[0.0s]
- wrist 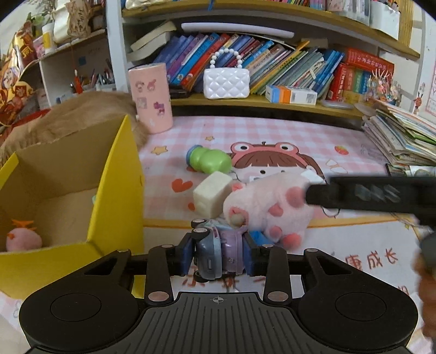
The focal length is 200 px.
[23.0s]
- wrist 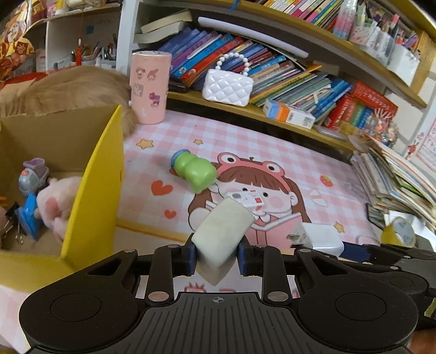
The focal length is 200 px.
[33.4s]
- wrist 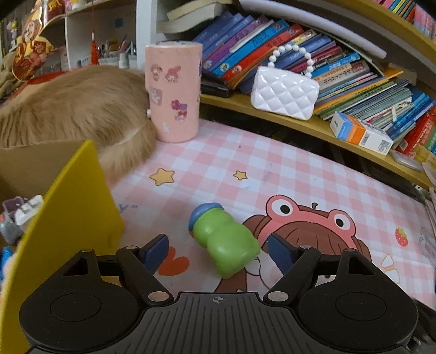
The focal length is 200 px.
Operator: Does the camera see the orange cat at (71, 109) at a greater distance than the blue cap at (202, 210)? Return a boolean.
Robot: True
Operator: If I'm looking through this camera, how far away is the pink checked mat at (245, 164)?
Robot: Around 31.3 cm.
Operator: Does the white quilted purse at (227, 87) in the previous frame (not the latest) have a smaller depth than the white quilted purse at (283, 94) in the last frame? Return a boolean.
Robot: False
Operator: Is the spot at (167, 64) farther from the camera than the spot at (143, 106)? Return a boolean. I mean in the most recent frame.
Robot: False
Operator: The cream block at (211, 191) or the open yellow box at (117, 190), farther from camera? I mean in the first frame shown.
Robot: The cream block.
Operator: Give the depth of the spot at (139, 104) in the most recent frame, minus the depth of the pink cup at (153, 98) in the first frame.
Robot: -9.7 cm.
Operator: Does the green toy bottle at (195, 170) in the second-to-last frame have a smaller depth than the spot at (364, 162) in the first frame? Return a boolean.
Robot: True
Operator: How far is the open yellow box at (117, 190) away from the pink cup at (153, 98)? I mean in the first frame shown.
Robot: Around 30.7 cm.
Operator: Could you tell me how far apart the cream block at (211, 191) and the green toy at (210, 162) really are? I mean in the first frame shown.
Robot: Around 7.1 cm.
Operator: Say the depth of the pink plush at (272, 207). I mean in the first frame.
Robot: Around 20.7 cm.
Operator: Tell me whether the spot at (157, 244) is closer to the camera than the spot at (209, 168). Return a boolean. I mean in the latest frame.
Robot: True
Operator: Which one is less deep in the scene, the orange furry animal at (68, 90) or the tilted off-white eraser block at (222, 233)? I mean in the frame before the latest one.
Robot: The tilted off-white eraser block.
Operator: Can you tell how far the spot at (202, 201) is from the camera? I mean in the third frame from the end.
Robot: Around 25.0 cm.
